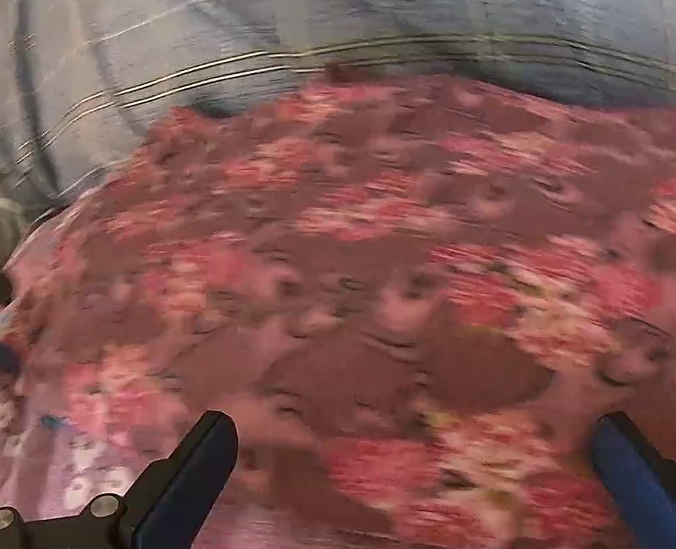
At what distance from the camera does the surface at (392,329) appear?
131 mm
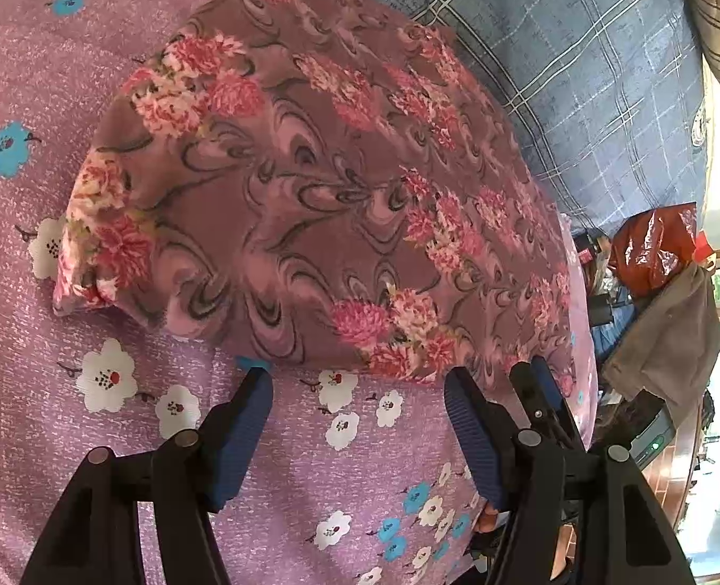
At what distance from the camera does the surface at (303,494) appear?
128 mm
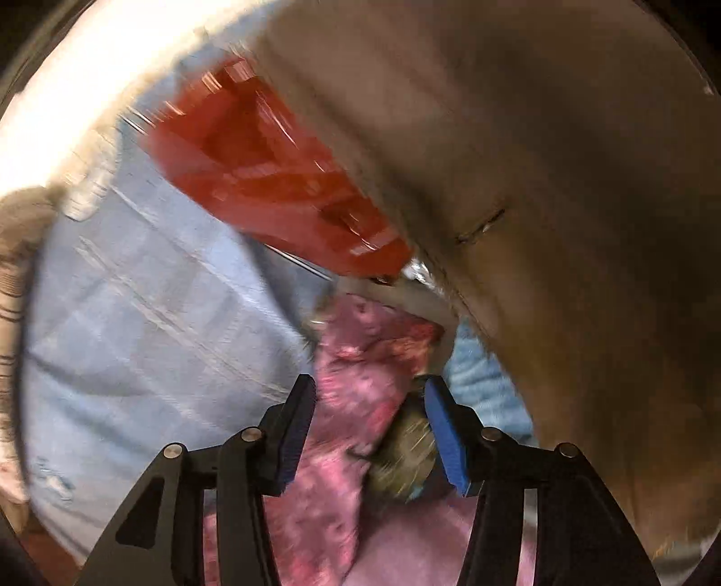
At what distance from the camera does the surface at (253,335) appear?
258 mm
